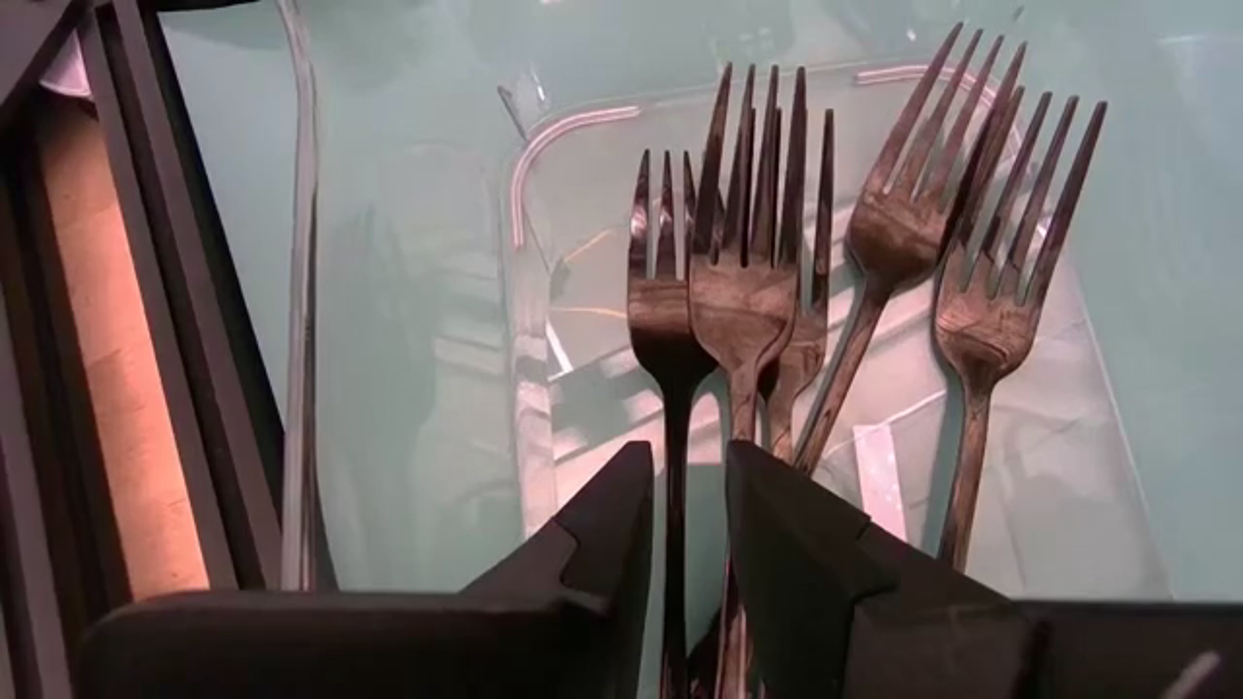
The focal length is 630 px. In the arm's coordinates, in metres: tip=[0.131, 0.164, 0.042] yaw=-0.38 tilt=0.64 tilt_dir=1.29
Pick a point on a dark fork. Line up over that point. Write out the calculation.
Dark fork: at (674, 360)
Spot straight below the gripper: (683, 485)
Gap right in the image ≈ -0.002 m
Gap up in the image ≈ 0.028 m
Image right, in the arm's axes = (cos(yaw), sin(yaw)) = (cos(-0.38), sin(-0.38)) = (0.929, -0.371)
Image up, in the arm's axes = (-sin(yaw), cos(yaw)) = (0.371, 0.929)
Move = gap right × image right + gap up × image up = -0.002 × (0.929, -0.371) + 0.028 × (0.371, 0.929) = (0.009, 0.027) m
Target = tip + move = (0.131, 0.164) + (0.009, 0.027) = (0.140, 0.191) m
Distance to move = √(0.009² + 0.027²) = 0.028 m
Already lined up (within 0.02 m)? 0.028 ≥ 0.02, so no
